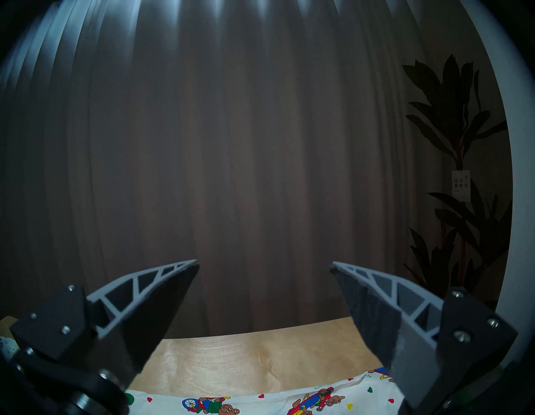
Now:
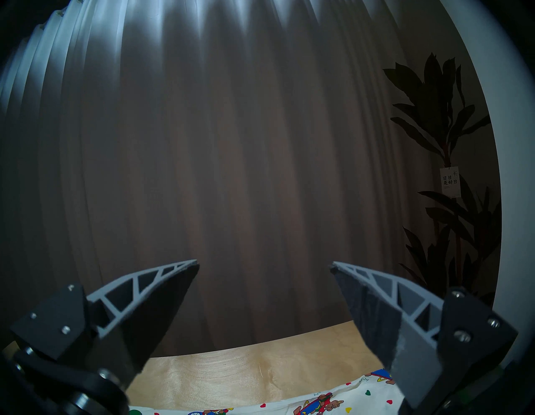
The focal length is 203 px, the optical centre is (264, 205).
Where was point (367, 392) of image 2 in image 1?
[369, 389]
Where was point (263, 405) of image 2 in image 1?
[261, 396]
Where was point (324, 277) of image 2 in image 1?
[325, 271]
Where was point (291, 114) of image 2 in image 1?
[305, 103]
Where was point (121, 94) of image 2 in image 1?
[133, 71]
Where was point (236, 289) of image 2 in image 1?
[236, 276]
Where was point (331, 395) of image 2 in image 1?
[332, 390]
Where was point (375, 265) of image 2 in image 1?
[377, 265]
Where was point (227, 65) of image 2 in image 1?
[243, 49]
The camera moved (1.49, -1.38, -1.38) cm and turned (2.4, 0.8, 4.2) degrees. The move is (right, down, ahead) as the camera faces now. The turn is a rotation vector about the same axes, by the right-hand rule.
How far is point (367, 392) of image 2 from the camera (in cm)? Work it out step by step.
In image 1: (369, 389)
Lens distortion: too large to triangulate
Depth by eye ≈ 24.4 cm
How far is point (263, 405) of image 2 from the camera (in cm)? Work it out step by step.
In image 1: (261, 396)
Lens distortion: too large to triangulate
Depth by eye ≈ 25.7 cm
